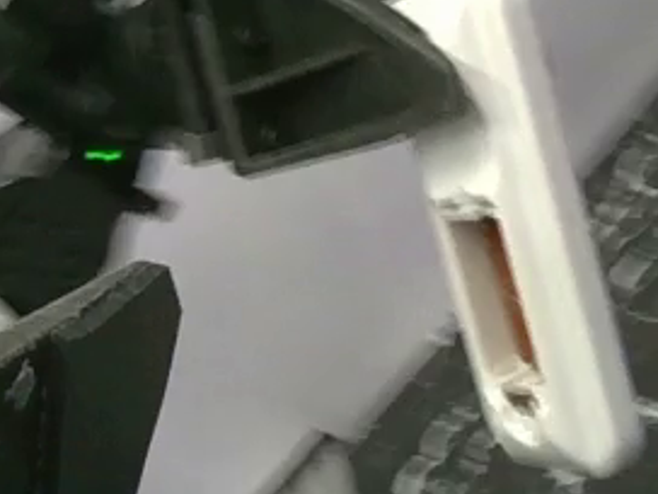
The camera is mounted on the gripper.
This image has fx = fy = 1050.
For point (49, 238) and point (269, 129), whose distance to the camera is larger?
point (49, 238)
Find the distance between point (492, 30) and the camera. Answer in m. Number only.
0.241
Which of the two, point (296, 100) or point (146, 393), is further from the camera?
point (296, 100)
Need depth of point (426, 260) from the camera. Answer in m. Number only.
0.901
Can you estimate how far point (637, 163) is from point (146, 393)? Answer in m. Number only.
0.734
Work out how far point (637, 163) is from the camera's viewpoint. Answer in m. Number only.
0.818
